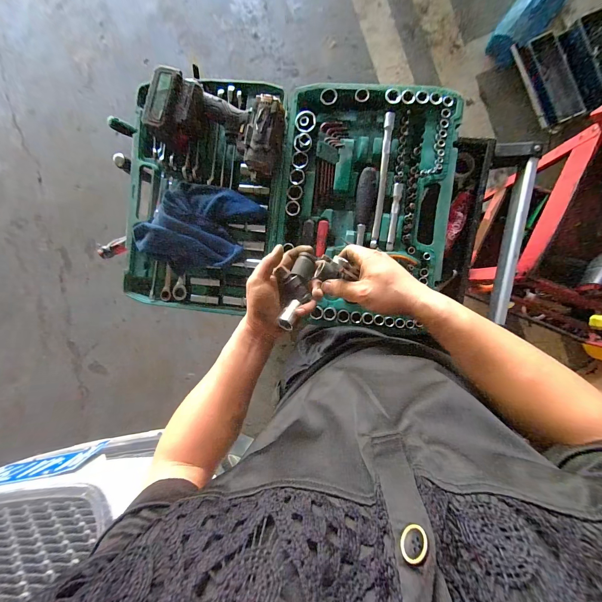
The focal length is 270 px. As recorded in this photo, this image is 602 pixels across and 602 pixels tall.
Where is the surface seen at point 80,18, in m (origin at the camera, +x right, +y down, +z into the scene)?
(-1.003, -1.288, 1.218)

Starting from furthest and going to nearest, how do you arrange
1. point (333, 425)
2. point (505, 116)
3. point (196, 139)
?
point (505, 116)
point (196, 139)
point (333, 425)

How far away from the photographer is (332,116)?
499 millimetres

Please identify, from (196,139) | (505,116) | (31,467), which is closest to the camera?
(196,139)

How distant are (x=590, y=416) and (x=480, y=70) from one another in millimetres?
1478

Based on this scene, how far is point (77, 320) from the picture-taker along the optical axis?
124.8 cm

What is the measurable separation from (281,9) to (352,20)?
12.66 inches

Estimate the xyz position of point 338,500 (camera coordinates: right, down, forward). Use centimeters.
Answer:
(2.4, 12.9, 17.3)

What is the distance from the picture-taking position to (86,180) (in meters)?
1.249

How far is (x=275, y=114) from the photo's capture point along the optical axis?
17.79 inches

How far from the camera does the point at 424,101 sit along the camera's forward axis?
46.7 centimetres

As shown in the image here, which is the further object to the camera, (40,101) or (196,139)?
(40,101)

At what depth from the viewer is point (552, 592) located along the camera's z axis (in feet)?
0.396

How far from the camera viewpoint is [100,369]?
129.3cm

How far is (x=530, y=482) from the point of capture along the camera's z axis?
0.595 ft

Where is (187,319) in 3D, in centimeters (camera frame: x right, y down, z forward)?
(-56.4, 9.0, 133.3)

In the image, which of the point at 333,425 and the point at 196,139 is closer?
the point at 333,425

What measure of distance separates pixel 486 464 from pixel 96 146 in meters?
1.733

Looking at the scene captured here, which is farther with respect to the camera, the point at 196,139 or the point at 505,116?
the point at 505,116

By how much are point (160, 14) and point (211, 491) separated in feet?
6.105

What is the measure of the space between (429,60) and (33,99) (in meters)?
1.754

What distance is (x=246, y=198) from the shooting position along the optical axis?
510mm

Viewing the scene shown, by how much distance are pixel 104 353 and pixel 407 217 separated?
1.436 meters
